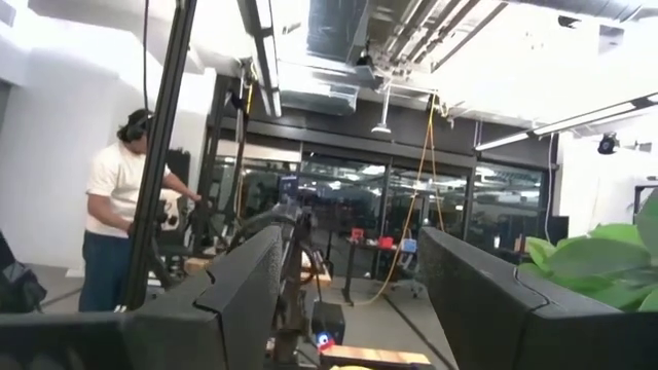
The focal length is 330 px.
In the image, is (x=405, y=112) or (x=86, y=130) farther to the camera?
(x=405, y=112)

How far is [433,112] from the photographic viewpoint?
4967 millimetres

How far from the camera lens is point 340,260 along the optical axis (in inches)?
187.45

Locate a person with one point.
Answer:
(113,226)

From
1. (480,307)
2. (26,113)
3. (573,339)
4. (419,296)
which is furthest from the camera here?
(419,296)

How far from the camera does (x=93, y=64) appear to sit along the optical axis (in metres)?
3.58

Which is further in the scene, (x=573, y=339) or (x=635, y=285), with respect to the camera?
(x=635, y=285)

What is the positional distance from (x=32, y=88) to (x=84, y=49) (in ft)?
2.23

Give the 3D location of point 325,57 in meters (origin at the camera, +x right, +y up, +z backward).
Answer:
(-0.015, 1.307, -3.488)

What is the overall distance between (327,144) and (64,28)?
3348 mm

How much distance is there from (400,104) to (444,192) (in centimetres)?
146.7

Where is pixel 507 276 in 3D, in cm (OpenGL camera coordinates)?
(3.8, -2.0, -6.9)

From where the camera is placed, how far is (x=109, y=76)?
3591 mm

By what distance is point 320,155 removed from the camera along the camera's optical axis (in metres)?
4.92

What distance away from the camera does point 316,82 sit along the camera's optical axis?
4190 millimetres

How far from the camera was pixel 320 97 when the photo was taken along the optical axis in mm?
4587

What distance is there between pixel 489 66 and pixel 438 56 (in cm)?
59.2

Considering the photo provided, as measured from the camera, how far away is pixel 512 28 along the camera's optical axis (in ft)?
10.05
